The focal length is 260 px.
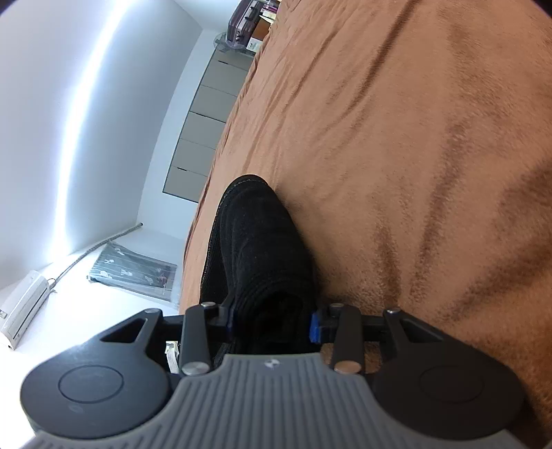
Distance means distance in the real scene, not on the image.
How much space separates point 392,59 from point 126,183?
3597 mm

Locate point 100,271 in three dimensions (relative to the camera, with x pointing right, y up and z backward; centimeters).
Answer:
(-203.5, -46.3, -248.1)

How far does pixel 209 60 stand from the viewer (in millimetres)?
2899

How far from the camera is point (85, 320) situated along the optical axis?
181.3 cm

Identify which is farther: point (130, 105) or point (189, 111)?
point (189, 111)

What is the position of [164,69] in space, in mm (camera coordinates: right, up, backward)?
(-1383, 2007, -2545)

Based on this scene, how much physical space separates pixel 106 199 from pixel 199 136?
153.1 cm

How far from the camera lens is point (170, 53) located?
2.437 metres

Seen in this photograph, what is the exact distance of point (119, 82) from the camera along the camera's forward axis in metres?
1.999

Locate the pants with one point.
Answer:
(255, 249)

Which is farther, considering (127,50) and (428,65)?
(127,50)

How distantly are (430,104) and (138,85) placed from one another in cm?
314.9

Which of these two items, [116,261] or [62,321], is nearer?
[62,321]

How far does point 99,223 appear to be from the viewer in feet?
9.255

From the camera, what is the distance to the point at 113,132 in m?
2.347

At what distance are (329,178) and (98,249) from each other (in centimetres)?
355.3

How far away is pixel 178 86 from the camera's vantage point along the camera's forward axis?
117.33 inches

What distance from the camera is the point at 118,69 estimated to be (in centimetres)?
188.1
